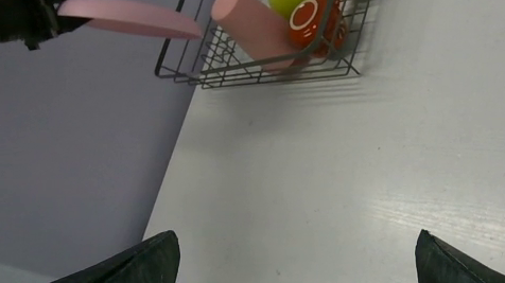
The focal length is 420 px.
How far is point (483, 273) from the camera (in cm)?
10.2
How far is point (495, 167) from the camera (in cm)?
44.2
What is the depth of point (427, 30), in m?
0.55
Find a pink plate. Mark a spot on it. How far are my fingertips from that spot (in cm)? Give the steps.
Where the fingertips would meet: at (294, 243), depth ≈ 14.9 cm
Pink plate: at (125, 16), depth ≈ 53.9 cm
Forward = object depth - fingertip depth = 53.9 - 14.9 = 39.0 cm
Right of the fingertips ≈ -23.5 cm
Down from the fingertips ≈ -24.7 cm
Total distance = √(forward² + right² + down²) = √(39.0² + (-23.5)² + (-24.7)²) = 51.8 cm
